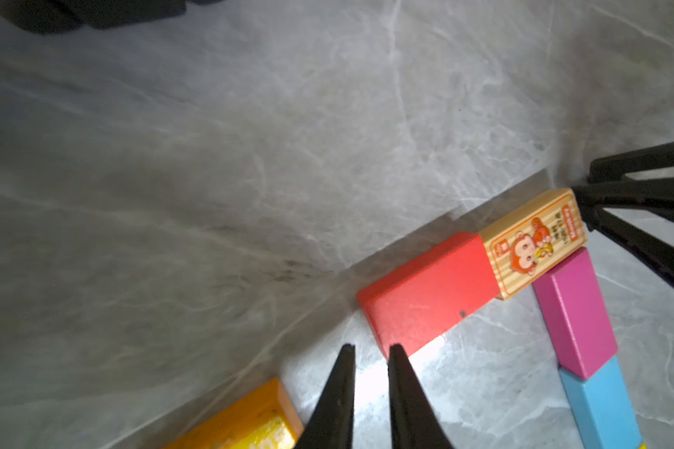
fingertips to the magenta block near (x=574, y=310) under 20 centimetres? yes
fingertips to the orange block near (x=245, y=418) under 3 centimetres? no
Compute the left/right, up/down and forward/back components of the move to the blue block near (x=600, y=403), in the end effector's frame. 12.5 centimetres right; 6.3 centimetres down; 2.1 centimetres forward
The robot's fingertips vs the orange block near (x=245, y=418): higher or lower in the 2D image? higher
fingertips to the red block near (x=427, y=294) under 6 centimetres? yes
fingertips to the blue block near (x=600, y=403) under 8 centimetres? no
